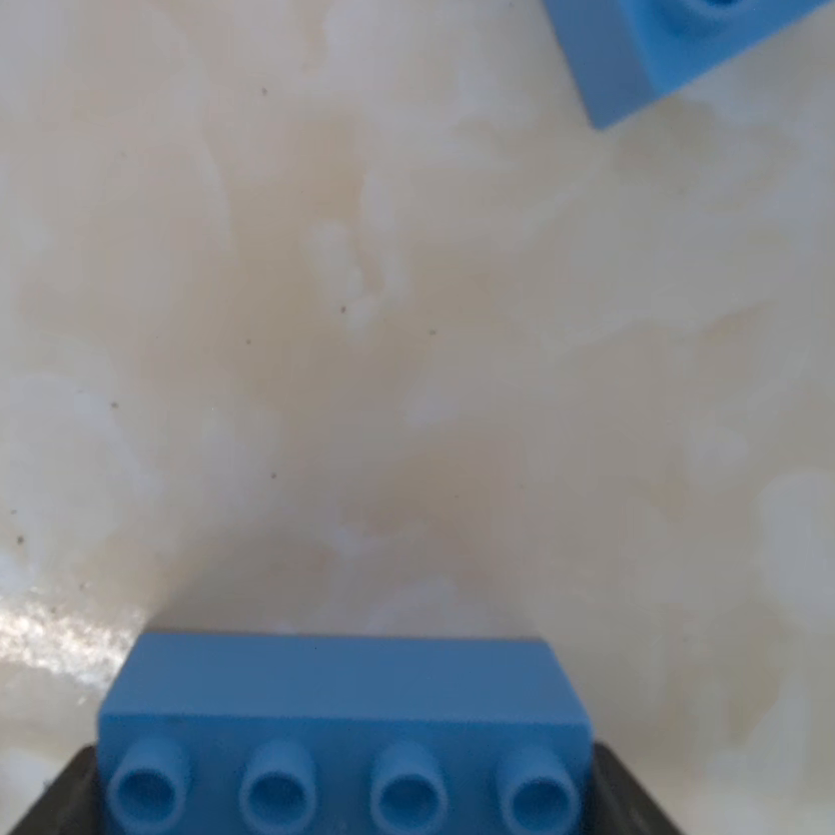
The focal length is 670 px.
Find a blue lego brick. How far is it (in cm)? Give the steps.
Pixel: (345, 787)
Edges: (104, 789), (583, 800)
Span in pixels = √((583 - 104)² + (800 - 789)²) = 479 px
Real span ≈ 5.8 cm
Distance = focal length × real span / span in pixels = 670 × 5.8 / 479 = 8.1 cm
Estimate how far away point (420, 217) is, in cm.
9.4
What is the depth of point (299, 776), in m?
0.081
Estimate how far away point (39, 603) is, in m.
0.103
